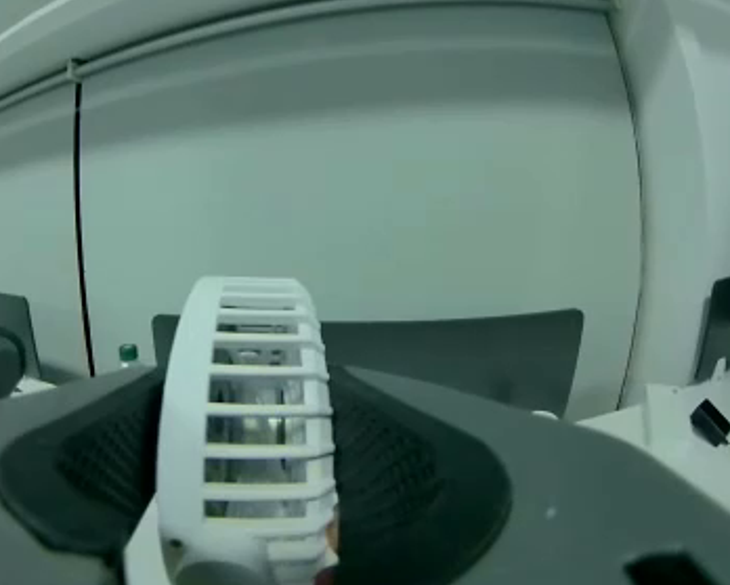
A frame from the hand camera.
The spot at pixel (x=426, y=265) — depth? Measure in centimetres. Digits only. 80.5
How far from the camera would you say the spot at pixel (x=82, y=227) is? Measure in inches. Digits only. 29.1
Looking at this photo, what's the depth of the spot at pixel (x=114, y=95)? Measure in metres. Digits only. 0.640
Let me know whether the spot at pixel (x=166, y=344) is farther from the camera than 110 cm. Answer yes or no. No
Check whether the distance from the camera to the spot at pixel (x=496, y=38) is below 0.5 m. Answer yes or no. No
